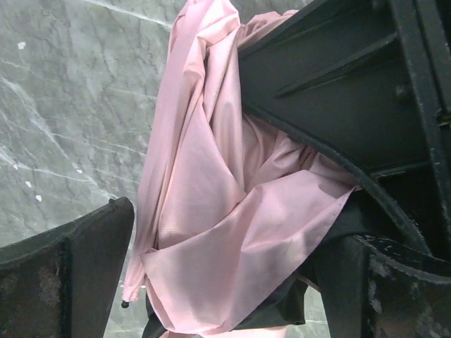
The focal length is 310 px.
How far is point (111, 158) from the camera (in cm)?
18.8
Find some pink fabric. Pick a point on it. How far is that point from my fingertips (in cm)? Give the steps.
Where the fingertips would meet: at (219, 206), depth ≈ 14.9 cm
Pink fabric: at (244, 193), depth ≈ 12.3 cm
Ahead = object depth − fingertip depth = 12.3 − 14.9 = -2.6 cm
Right of the fingertips ≈ 1.1 cm
Down from the fingertips ≈ -0.8 cm
Distance = √(ahead² + right² + down²) = √((-2.6)² + 1.1² + (-0.8)²) = 2.9 cm
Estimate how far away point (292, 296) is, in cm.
13.9
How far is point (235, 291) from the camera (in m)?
0.11
